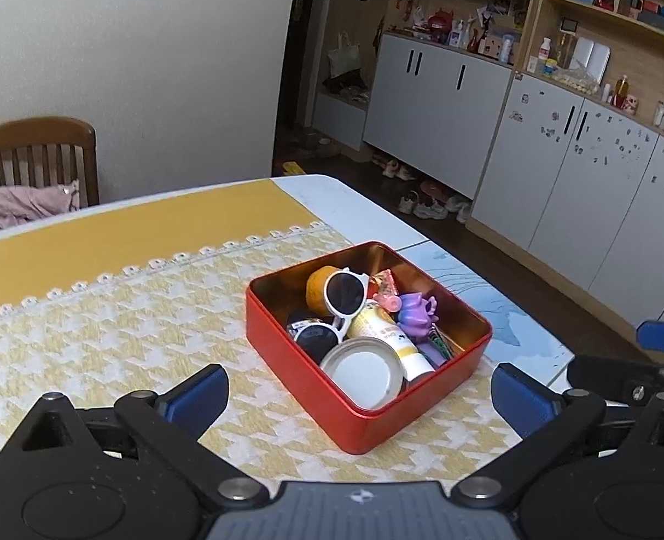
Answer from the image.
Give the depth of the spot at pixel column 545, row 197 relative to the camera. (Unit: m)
Close to 1.876 m.
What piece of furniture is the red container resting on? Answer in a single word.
Table
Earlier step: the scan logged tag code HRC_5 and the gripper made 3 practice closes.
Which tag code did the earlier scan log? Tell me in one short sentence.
The earlier scan logged the tag code HRC_5.
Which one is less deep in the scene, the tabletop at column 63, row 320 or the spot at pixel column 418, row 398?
The spot at pixel column 418, row 398 is closer to the camera.
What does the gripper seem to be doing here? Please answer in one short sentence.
It seems to be getting ready to handle the open box or the items inside it.
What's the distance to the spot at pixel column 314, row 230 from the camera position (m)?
I'd say 0.611 m.
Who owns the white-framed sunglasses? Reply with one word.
Unknown
